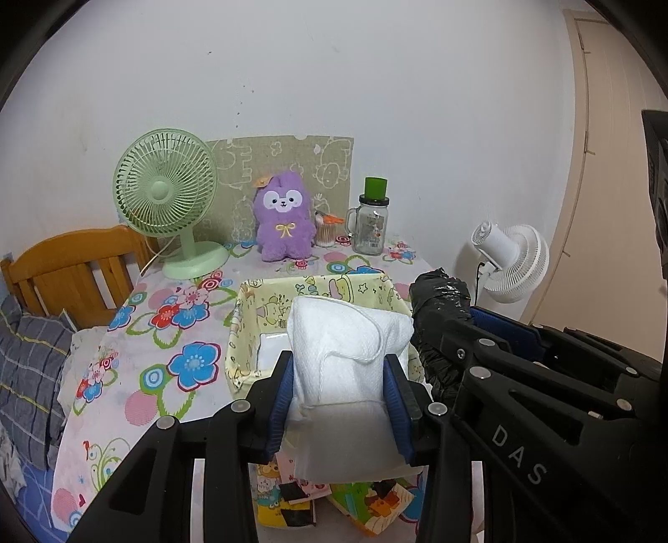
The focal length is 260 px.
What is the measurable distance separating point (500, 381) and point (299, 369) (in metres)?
0.073

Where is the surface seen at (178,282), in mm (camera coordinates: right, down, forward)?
(-342, -21, 482)

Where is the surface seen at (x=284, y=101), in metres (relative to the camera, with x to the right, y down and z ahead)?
(-0.129, -0.468, 0.494)

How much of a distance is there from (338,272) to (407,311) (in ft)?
0.923

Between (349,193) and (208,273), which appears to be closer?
(208,273)

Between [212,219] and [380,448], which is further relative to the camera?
[212,219]

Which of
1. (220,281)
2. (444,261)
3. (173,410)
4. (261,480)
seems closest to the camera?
(261,480)

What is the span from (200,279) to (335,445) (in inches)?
20.35

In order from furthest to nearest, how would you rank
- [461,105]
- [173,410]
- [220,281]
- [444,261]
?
[444,261] → [461,105] → [220,281] → [173,410]

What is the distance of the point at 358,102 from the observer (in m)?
0.530

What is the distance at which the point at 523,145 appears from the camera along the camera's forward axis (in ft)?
2.190

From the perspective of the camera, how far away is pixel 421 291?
0.154m

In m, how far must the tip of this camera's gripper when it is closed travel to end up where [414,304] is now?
0.060

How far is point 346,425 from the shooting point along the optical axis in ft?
0.278

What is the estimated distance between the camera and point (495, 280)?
2.398ft

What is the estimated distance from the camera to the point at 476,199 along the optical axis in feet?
2.501

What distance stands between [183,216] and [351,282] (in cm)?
33.6

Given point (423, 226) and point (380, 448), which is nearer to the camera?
point (380, 448)

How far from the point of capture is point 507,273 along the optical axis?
2.261 feet

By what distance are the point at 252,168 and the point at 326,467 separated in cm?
65.6

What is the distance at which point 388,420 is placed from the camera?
86 millimetres

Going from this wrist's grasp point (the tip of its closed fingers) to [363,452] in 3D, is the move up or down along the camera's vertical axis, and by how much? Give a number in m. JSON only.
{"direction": "down", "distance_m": 0.024}

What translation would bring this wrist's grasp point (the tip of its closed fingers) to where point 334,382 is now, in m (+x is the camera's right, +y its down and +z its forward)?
(-0.001, -0.001, -0.039)

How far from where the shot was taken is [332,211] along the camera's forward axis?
0.689m

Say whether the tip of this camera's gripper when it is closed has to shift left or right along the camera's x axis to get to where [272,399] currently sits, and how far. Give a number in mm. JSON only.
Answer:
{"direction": "left", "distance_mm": 21}

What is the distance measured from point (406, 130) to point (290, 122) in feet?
1.050

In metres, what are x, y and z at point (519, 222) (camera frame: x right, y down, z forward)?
(0.781, -0.297, 0.862)
